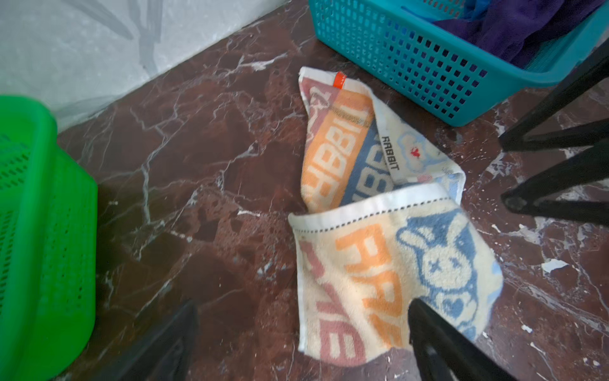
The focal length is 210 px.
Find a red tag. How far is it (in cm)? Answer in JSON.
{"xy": [339, 81], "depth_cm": 32.6}
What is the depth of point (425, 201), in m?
0.165
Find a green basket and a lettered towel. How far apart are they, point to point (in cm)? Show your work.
Green basket: at (54, 289), depth ≈ 16.7 cm
Lettered towel: at (394, 246), depth ≈ 17.2 cm
Gap across the image ≈ 27.0 cm
Depth gap = 17.2 - 16.7 = 0.5 cm
Straight-line distance = √(gap across the image² + depth gap²) = √(27.0² + 0.5²) = 27.0 cm
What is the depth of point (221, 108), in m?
0.323
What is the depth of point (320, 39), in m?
0.375
